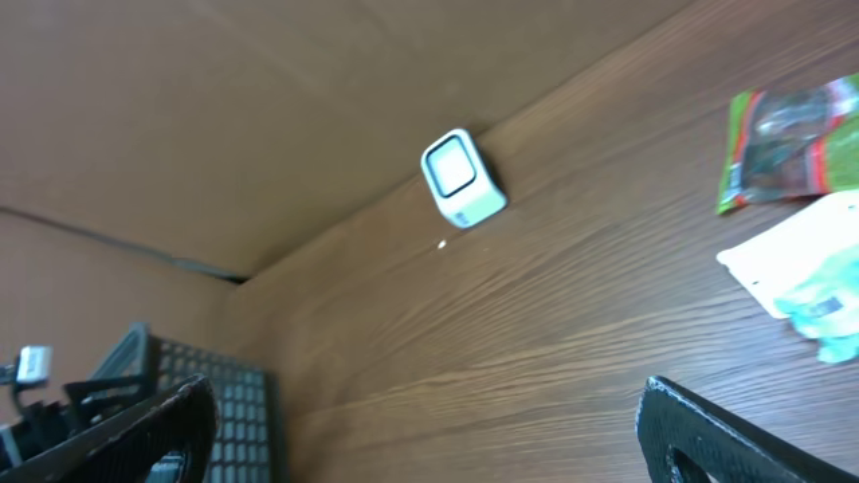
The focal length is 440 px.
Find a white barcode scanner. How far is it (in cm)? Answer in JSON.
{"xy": [470, 196], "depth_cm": 64.1}
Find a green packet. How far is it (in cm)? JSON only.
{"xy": [792, 156], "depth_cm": 39.9}
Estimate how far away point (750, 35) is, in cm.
51.2
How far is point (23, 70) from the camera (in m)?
0.587
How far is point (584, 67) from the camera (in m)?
0.656
